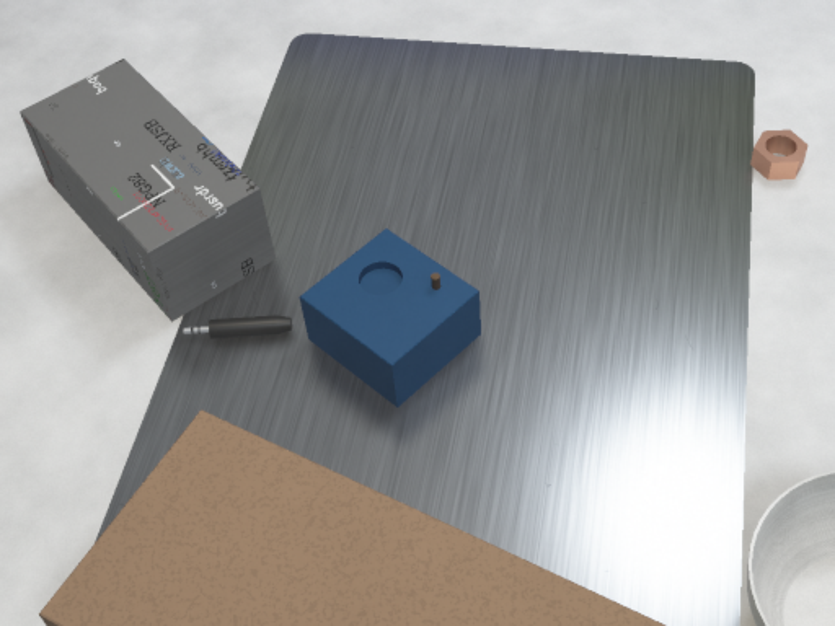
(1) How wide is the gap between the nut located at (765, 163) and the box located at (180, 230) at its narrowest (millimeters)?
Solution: 269 mm
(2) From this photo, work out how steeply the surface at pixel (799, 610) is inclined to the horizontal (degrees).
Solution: 0 degrees
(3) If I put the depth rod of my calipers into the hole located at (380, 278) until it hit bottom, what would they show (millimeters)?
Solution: 5 mm
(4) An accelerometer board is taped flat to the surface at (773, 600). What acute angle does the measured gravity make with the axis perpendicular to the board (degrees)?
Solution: 45 degrees
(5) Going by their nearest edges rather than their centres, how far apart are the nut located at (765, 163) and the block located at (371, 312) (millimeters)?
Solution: 190 mm
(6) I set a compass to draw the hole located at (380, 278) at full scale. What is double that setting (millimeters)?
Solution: 22 mm
